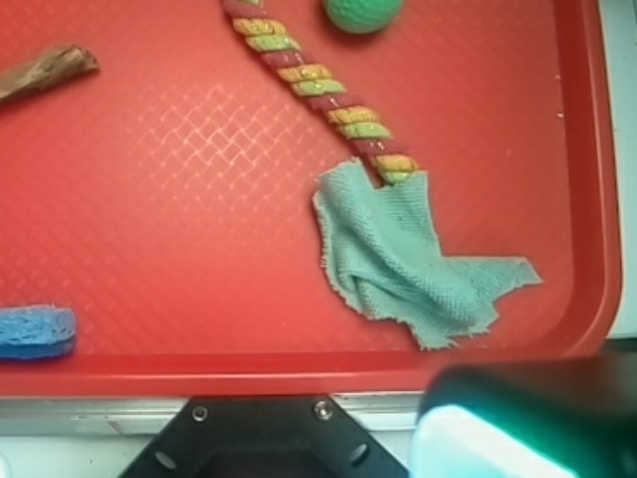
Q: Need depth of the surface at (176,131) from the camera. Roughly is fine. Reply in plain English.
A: The range from the camera to the surface at (176,131) is 28 cm.
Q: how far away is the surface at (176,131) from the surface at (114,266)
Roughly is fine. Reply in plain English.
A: The real-world distance between the surface at (114,266) and the surface at (176,131) is approximately 8 cm.
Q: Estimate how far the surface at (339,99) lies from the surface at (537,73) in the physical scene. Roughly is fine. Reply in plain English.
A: From the surface at (537,73) to the surface at (339,99) it is 12 cm.
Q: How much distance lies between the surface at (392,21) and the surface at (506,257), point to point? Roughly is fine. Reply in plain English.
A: In the real scene, the surface at (392,21) and the surface at (506,257) are separated by 13 cm, point to point.
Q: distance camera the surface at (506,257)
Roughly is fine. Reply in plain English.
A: The camera is separated from the surface at (506,257) by 31 cm.
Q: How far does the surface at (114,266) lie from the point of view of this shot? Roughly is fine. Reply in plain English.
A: Along the camera's viewing axis, the surface at (114,266) is 27 cm out.
